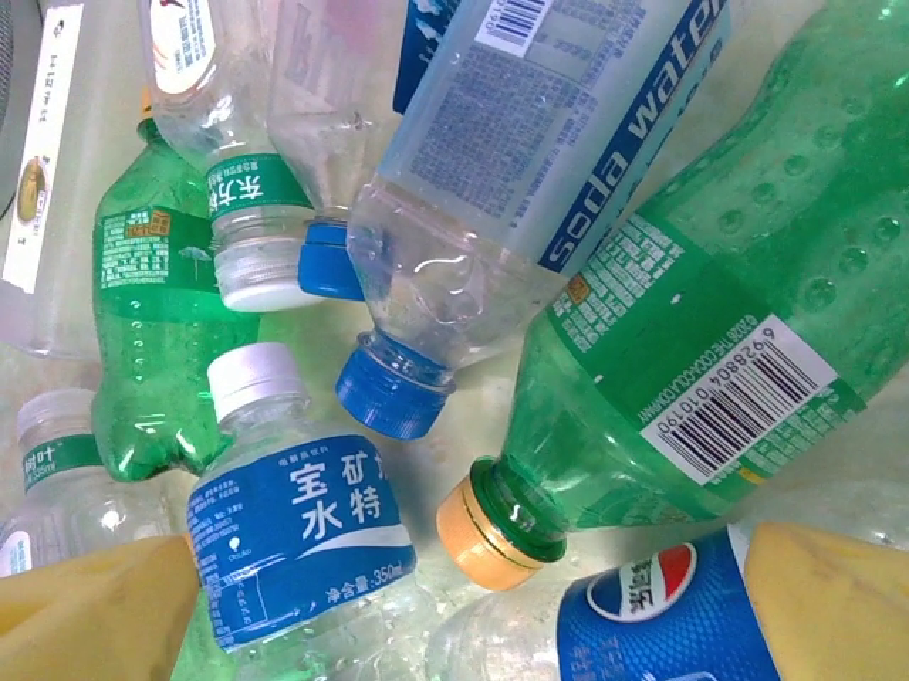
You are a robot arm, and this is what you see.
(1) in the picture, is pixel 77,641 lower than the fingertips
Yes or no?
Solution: yes
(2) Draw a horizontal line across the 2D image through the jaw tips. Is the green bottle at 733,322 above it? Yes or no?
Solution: yes
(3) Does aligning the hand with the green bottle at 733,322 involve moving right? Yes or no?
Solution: yes
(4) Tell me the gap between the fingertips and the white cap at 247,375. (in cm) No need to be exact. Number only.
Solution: 12
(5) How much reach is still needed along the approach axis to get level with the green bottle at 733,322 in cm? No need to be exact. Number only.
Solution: 2
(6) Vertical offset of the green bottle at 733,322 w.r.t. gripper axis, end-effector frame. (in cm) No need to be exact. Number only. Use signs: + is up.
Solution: 3
